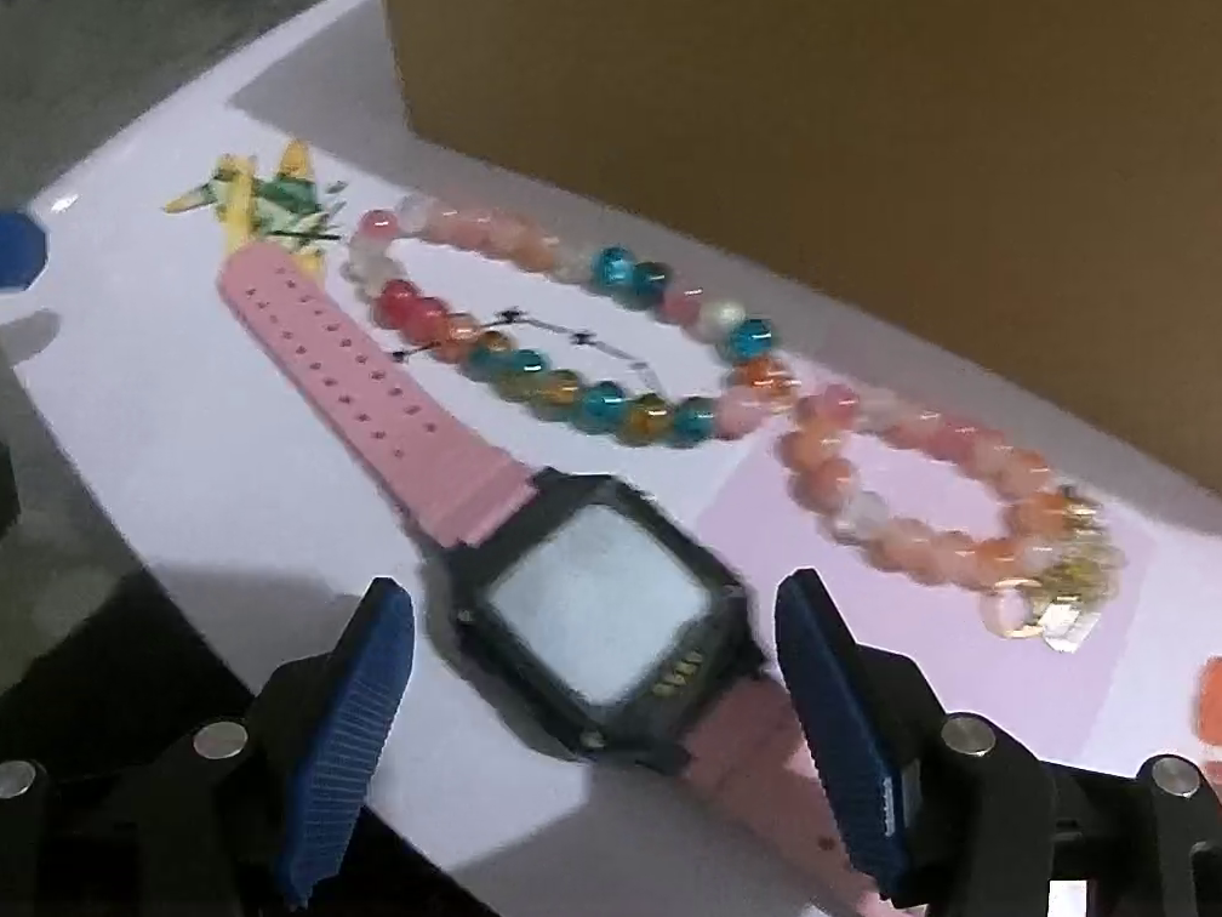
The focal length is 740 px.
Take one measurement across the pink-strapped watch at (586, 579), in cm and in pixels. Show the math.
Physical size ≈ 4.0 cm
Edge pixels: (502, 679), (650, 504)
Size in the image = √((650 - 502)² + (679 - 504)²) = 229 px
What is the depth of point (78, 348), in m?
0.170
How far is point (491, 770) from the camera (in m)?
0.118
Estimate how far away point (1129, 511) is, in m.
0.139
